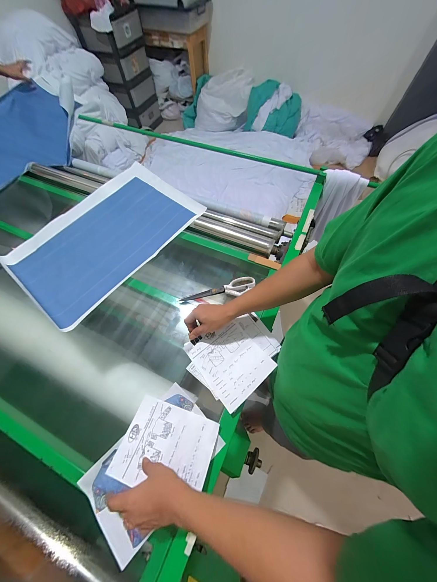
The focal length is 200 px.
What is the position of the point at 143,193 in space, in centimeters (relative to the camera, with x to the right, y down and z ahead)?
(-30.5, -40.1, 83.5)

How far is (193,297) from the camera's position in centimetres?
63.1

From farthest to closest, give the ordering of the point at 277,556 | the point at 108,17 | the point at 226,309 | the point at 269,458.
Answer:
the point at 108,17
the point at 269,458
the point at 226,309
the point at 277,556

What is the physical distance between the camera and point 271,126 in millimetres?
2036

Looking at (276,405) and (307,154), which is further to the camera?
(307,154)

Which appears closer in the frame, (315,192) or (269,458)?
(315,192)

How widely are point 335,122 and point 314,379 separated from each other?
2795 mm

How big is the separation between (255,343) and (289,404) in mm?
169

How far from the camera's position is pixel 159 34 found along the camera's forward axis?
5.052 feet

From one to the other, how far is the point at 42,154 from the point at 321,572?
1.676 m

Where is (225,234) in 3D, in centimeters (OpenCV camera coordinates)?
(2.8, -21.1, 76.2)

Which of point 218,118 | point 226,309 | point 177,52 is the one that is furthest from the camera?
point 218,118

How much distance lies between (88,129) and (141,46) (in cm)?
74.9

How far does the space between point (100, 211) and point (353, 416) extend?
977mm

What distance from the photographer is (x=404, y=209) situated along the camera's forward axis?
0.217 m

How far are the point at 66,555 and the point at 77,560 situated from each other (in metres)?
0.034

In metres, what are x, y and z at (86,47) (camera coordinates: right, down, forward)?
(-0.930, -1.720, 1.441)

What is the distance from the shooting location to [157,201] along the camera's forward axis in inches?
32.44

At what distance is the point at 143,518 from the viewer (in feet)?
1.115

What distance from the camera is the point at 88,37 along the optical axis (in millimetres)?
1375

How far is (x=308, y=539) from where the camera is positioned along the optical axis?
0.838 feet

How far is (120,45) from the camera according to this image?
1.444 m

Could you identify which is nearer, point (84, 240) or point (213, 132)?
point (84, 240)
